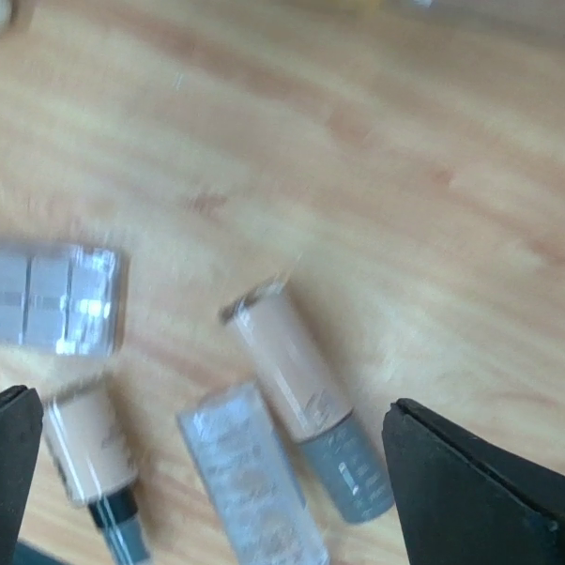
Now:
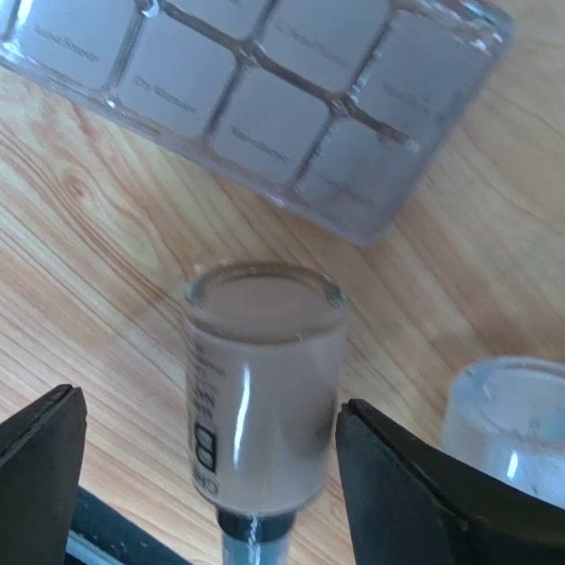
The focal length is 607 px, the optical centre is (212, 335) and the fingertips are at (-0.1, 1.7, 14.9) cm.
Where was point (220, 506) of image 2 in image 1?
[81, 501]
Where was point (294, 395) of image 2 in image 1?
[88, 425]
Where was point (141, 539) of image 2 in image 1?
out of view
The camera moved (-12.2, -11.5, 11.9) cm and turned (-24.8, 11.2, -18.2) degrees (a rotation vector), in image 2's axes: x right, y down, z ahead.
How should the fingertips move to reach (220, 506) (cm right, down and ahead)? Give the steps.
Match in image 1: (81, 501)
Lens distortion: small
With the camera's turn undone = (81, 501) rotated by (24.8, -11.2, 18.2) degrees = (-55, 167)
Parallax in y = 167 - 506 = -339 px
Pixels from centre = 167 - 335 = -168 px
Depth = (focal length × move down - pixels from centre × move ahead) / parallax = (607 × (-11.5) - (-168) × 11.9) / (-339) = (-6980.5 - (-1999.2)) / (-339) = -4981.3 / (-339) = 14.7 cm
Right of the camera = (x - centre x) × depth / focal length = (220 - 212) × 14.7 / 607 = 0.2 cm
Down from the camera = (y - centre y) × depth / focal length = (506 - 335) × 14.7 / 607 = 4.1 cm
From the fingertips = (right, down, depth) - fingertips = (0.2, 4.1, 14.7) - (-0.1, 1.7, 14.9) = (0.3, 2.4, -0.2) cm
Between the fingers? maybe
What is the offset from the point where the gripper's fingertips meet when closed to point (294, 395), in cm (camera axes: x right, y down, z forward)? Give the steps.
Match in image 1: (88, 425)
Lens distortion: small
With the camera's turn undone = (88, 425) rotated by (24.8, -11.2, 18.2) degrees = (-32, 87)
Parallax in x = -32 - 294 = -326 px
Pixels from centre = -32 - 212 = -244 px
Depth = (focal length × move right - pixels from centre × move ahead) / parallax = (607 × (-12.2) - (-244) × 11.9) / (-326) = (-7405.4 - (-2903.6)) / (-326) = -4501.8 / (-326) = 13.8 cm
Right of the camera = (x - centre x) × depth / focal length = (294 - 212) × 13.8 / 607 = 1.9 cm
Down from the camera = (y - centre y) × depth / focal length = (395 - 335) × 13.8 / 607 = 1.4 cm
From the fingertips = (right, down, depth) - fingertips = (1.9, 1.4, 13.8) - (-0.1, 1.7, 14.9) = (2.0, -0.3, -1.1) cm
Between the fingers? maybe
